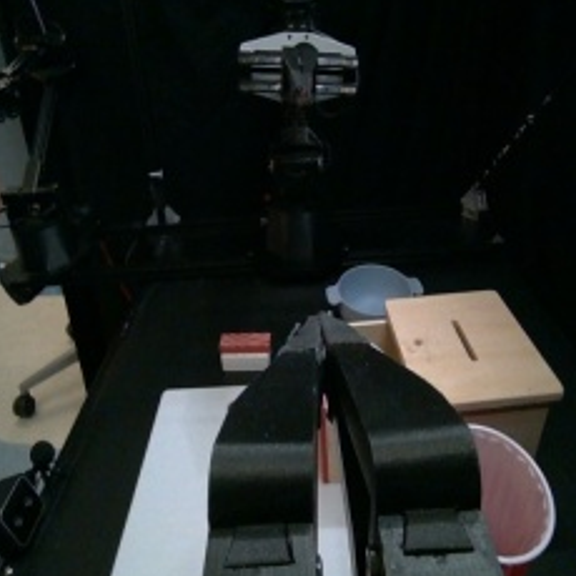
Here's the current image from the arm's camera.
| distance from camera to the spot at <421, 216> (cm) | 89.3 |
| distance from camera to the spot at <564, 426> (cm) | 47.7 |
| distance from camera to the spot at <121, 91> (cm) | 82.4 |
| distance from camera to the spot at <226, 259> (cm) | 78.0 |
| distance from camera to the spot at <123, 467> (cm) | 46.1 |
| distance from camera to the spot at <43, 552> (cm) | 39.4 |
